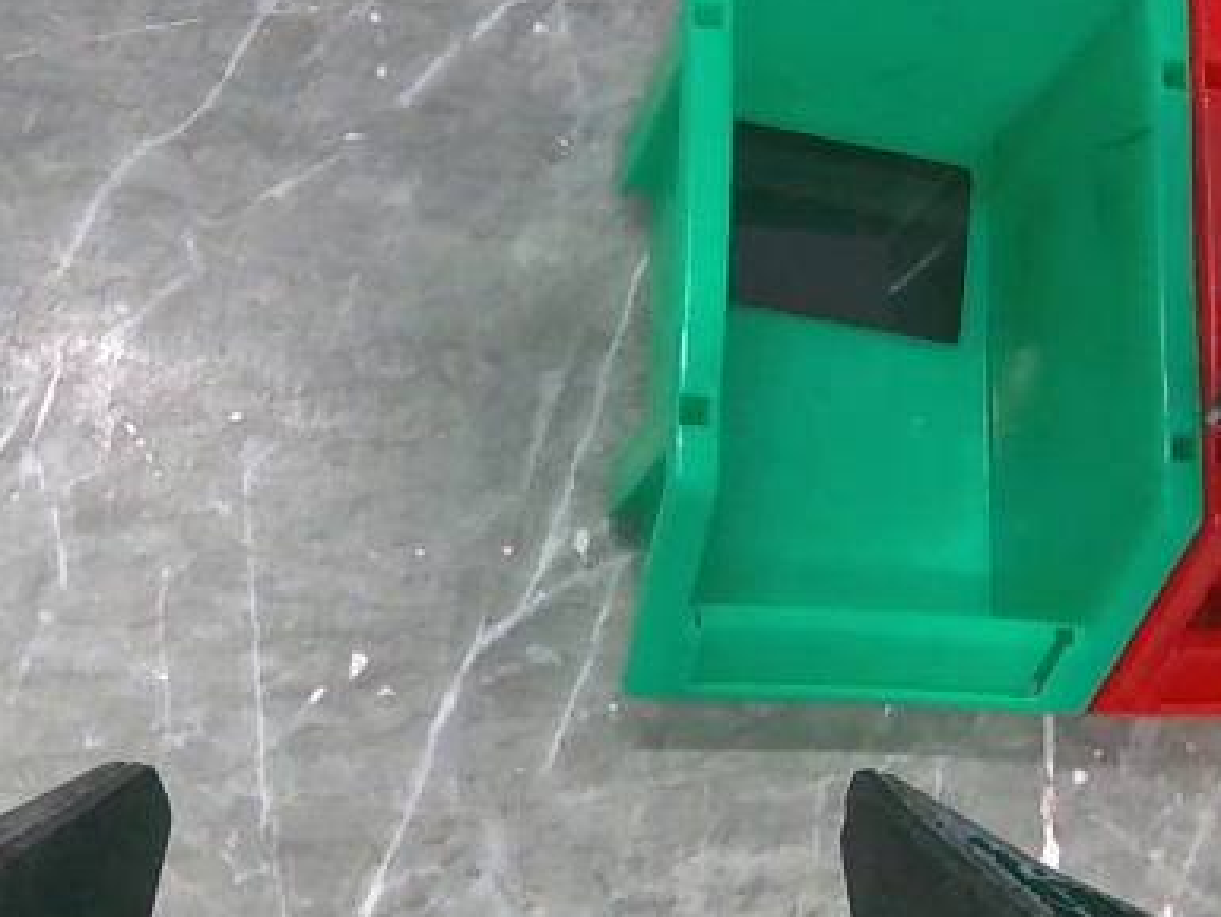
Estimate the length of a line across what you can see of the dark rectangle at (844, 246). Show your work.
Actual span ≈ 5.2 cm
Edge pixels: (831, 321), (863, 149)
Span in the image = √((863 - 831)² + (321 - 149)²) = 175 px
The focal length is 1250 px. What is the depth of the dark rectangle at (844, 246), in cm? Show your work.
Depth = focal length · actual span / span in the image = 1250 · 5.2 / 175 = 37.1 cm
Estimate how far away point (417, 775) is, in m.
0.321
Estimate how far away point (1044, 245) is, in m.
0.327
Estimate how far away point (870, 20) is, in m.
0.303
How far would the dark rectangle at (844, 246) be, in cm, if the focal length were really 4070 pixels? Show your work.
Depth = focal length · actual span / span in the image = 4070 · 5.2 / 175 = 120.9 cm
